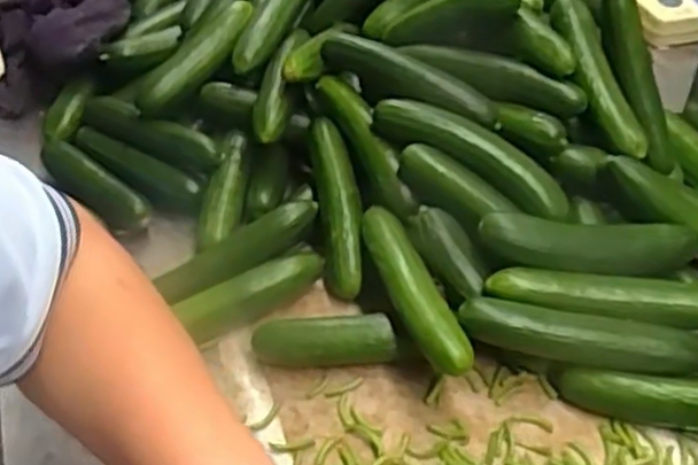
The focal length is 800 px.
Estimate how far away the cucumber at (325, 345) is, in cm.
52.6
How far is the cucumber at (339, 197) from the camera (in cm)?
57.3
